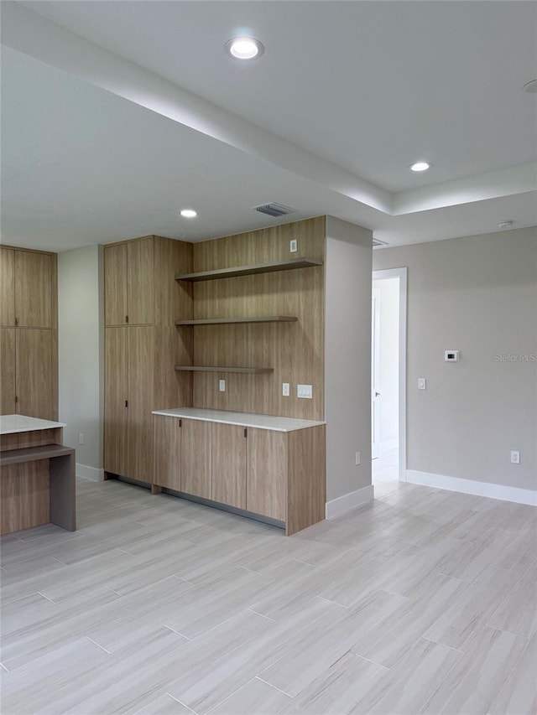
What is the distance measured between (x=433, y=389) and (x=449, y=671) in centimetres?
339

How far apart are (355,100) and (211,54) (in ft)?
2.74

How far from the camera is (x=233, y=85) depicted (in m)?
2.50

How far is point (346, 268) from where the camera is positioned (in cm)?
443

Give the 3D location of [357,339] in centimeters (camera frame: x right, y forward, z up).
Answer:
(82, 459, 16)

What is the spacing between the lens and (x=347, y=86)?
8.22ft

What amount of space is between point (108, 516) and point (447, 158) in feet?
12.9

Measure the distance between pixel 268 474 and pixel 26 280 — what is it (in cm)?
383

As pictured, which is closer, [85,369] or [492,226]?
[492,226]

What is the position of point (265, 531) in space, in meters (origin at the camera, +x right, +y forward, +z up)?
(-0.02, 3.92, -1.39)

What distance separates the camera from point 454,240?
5.12 m

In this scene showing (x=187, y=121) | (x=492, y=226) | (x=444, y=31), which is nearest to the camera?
(x=444, y=31)

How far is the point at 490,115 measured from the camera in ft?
9.25

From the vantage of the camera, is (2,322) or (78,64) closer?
(78,64)

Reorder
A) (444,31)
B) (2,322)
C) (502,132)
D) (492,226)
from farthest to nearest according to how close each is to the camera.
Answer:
(2,322) → (492,226) → (502,132) → (444,31)

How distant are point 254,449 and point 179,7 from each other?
9.69 ft

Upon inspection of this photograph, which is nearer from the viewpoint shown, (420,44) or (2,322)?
(420,44)

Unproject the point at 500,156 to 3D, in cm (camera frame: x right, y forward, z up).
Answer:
(161, 342, 140)

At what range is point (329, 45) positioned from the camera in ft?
7.09

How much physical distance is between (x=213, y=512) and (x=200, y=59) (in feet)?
11.4

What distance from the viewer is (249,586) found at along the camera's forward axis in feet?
9.91

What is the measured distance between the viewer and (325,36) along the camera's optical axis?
2.10 metres

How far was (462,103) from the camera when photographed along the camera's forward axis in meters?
2.69
